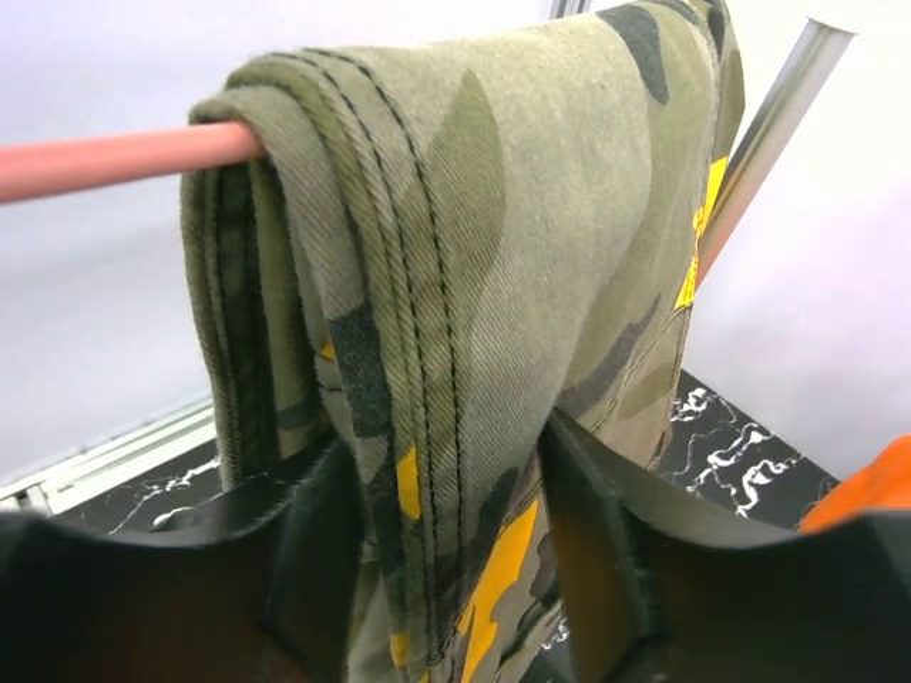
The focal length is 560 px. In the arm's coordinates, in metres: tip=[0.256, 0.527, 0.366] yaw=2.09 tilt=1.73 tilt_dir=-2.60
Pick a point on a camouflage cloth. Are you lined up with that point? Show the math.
Camouflage cloth: at (450, 256)
Going straight down, the gripper lands at: (454, 420)
Offset right in the picture ≈ -0.010 m
Offset up in the picture ≈ -0.025 m (measured in the arm's xy plane; from this camera angle, the point appears above the landing spot)
Picture right, in the arm's axes = (cos(yaw), sin(yaw)) = (cos(2.09), sin(2.09)) = (-0.496, 0.868)
Picture up, in the arm's axes = (-sin(yaw), cos(yaw)) = (-0.868, -0.496)
Move = offset right * picture right + offset up * picture up = -0.010 * (-0.496, 0.868) + (-0.025) * (-0.868, -0.496) = (0.027, 0.004) m
New position = tip + move = (0.256, 0.527) + (0.027, 0.004) = (0.283, 0.531) m
Distance to move = sqrt(0.027^2 + 0.004^2) = 0.027 m
Lined up (within 0.02 m)? 0.027 >= 0.02, so no
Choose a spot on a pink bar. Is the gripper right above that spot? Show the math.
Pink bar: at (100, 160)
Going straight down, the gripper lands at: (454, 420)
Offset right in the picture ≈ -0.050 m
Offset up in the picture ≈ -0.042 m (measured in the arm's xy plane; from this camera angle, the point appears above the landing spot)
Picture right, in the arm's axes = (cos(yaw), sin(yaw)) = (cos(2.09), sin(2.09)) = (-0.496, 0.868)
Picture up, in the arm's axes = (-sin(yaw), cos(yaw)) = (-0.868, -0.496)
Move = offset right * picture right + offset up * picture up = -0.050 * (-0.496, 0.868) + (-0.042) * (-0.868, -0.496) = (0.061, -0.023) m
New position = tip + move = (0.256, 0.527) + (0.061, -0.023) = (0.317, 0.504) m
Distance to move = sqrt(0.061^2 + (-0.023)^2) = 0.065 m
Lined up (within 0.02 m)? 0.065 >= 0.02, so no
